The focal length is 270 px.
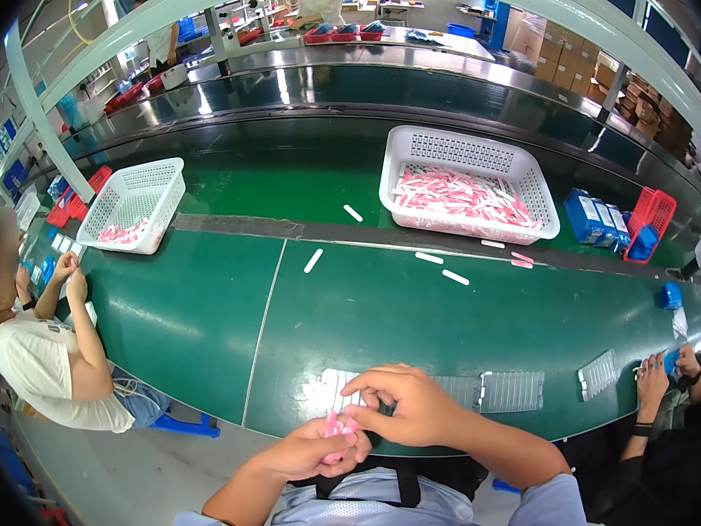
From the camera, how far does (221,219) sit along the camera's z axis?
1.761 feet

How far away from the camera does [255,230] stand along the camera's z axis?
1.696 ft

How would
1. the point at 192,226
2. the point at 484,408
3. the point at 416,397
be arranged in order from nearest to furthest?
the point at 416,397 < the point at 484,408 < the point at 192,226

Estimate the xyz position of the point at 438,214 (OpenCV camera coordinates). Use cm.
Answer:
(15.6, -8.6, 46.0)

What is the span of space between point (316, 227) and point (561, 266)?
52.1 centimetres

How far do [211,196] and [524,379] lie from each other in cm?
75.4

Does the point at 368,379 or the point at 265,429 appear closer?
the point at 368,379

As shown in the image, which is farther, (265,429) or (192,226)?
(192,226)

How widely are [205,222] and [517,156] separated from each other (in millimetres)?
742

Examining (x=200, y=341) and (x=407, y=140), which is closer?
(x=200, y=341)

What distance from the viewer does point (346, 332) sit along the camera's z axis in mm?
414

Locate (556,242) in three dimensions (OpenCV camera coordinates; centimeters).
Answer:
(49.3, -4.5, 50.8)

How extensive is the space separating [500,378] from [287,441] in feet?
1.056

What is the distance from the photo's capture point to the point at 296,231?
50.7 centimetres

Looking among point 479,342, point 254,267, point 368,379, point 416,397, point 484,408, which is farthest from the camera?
point 254,267

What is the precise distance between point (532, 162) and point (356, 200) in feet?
1.398

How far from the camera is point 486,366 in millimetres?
373

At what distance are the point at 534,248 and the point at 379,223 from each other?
336 mm

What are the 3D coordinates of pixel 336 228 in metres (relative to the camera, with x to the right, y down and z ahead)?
(-0.026, -0.066, 0.508)

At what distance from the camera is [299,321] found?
16.70 inches

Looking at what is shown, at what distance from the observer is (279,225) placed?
518 mm

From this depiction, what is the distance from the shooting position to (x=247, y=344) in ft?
1.341

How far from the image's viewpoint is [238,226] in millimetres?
522
